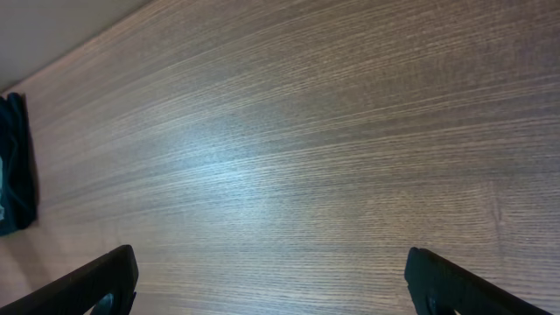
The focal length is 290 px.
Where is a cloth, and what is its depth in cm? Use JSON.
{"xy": [18, 202], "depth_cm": 48.9}
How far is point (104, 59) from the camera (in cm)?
41.9
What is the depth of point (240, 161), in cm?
31.1
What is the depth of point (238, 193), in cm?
31.2
